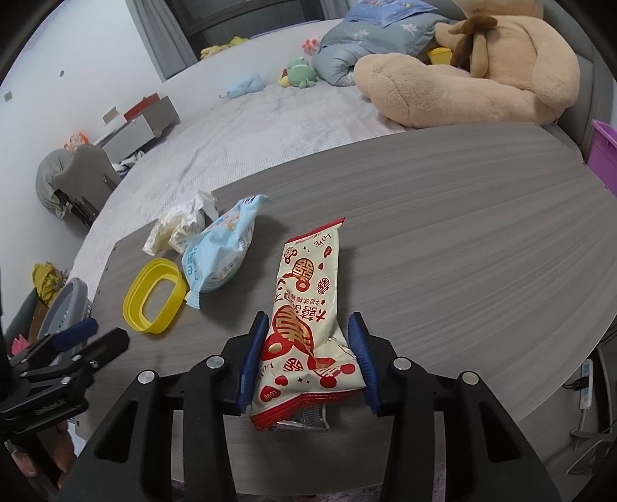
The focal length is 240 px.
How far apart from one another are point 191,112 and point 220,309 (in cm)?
178.8

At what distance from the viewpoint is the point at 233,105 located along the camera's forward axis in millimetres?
1089

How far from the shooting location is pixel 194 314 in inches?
6.77

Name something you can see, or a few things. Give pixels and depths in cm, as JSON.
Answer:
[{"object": "cream wrapper", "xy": [305, 309], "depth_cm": 12.2}]

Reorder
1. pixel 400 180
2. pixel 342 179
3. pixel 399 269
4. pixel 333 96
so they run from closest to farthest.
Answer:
pixel 399 269, pixel 400 180, pixel 342 179, pixel 333 96

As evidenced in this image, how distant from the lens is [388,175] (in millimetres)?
210

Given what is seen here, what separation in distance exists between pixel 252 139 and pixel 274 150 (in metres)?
0.151

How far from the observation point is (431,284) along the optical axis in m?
0.136

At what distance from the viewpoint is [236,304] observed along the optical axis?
0.549 ft

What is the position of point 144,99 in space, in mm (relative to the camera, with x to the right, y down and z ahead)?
(-1176, -1136, 1084)

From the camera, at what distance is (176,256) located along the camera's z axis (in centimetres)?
22.4

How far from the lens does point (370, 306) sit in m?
0.140

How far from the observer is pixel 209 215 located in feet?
0.634

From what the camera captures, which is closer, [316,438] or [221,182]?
[316,438]

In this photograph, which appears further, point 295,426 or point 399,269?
point 399,269

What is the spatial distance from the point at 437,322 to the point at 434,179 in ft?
0.457

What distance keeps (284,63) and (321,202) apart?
1600 mm

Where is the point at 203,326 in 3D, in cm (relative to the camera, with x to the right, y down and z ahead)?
(-8.1, 5.2, 16.3)
